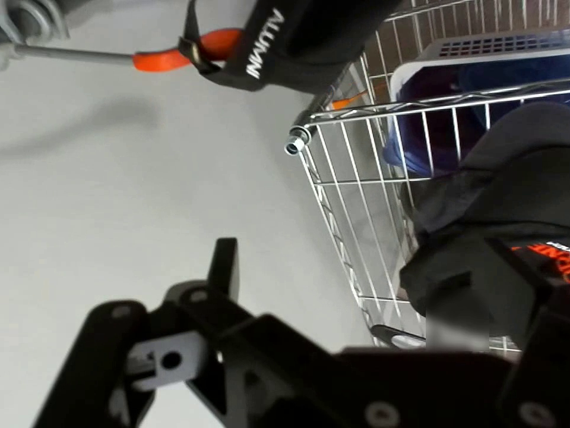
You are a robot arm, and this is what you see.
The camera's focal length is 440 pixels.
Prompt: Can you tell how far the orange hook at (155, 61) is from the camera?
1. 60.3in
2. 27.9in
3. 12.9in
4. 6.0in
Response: 3

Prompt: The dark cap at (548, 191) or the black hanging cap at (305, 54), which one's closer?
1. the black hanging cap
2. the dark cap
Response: 1

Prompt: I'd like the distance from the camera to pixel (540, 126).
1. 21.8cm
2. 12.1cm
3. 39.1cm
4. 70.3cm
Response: 3

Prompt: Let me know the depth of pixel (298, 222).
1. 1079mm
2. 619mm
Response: 1

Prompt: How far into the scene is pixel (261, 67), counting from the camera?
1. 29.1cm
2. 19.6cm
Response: 1

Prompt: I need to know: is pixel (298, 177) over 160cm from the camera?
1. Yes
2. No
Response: 2

